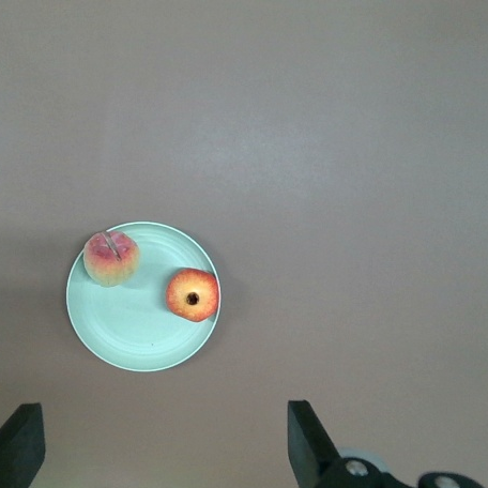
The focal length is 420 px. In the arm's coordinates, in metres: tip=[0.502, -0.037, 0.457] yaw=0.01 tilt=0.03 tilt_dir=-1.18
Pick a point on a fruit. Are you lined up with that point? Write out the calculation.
Fruit: at (194, 288)
Spot straight below the gripper: (178, 254)
Gap right in the image ≈ 0.022 m
Gap up in the image ≈ -0.040 m
Image right, in the arm's axes = (cos(yaw), sin(yaw)) = (cos(0.01), sin(0.01)) = (1.000, 0.010)
Image up, in the arm's axes = (-sin(yaw), cos(yaw)) = (-0.010, 1.000)
Move = gap right × image right + gap up × image up = 0.022 × (1.000, 0.010) + (-0.040) × (-0.010, 1.000) = (0.022, -0.040) m
Goal = tip + move = (0.502, -0.037) + (0.022, -0.040) = (0.524, -0.077) m
Length of the move = √(0.022² + (-0.040)²) = 0.046 m
Lined up (within 0.02 m)? 0.046 ≥ 0.02, so no
